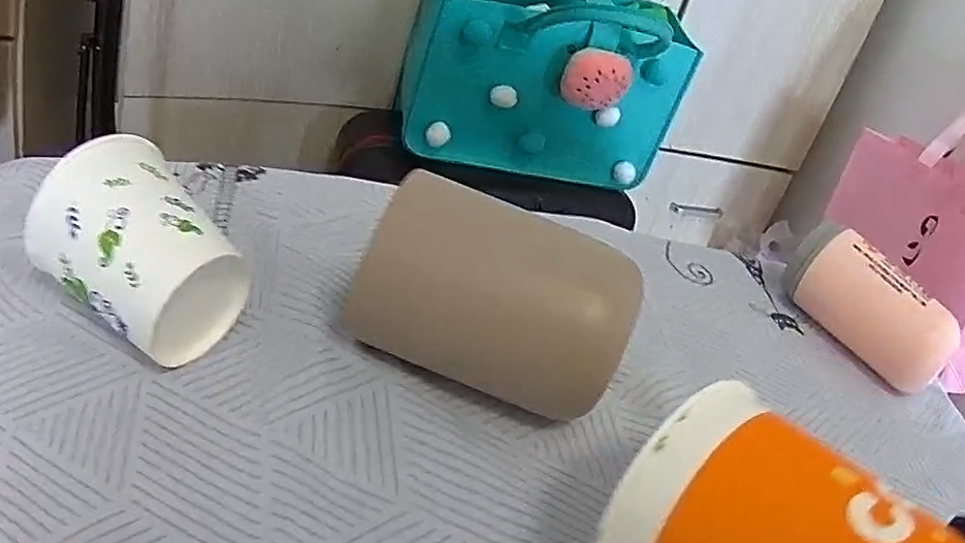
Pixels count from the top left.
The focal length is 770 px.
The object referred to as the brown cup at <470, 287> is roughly 10.5 centimeters long.
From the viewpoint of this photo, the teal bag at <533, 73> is 74.5 centimeters away.
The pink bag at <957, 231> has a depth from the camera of 89.2 centimeters.
